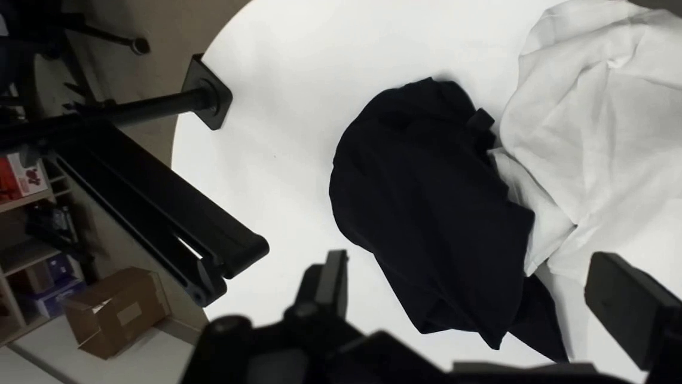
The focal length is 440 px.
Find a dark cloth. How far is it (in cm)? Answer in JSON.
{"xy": [431, 209], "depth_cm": 45.6}
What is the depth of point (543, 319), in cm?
51.3
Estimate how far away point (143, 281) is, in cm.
288.2
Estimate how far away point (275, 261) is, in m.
0.757
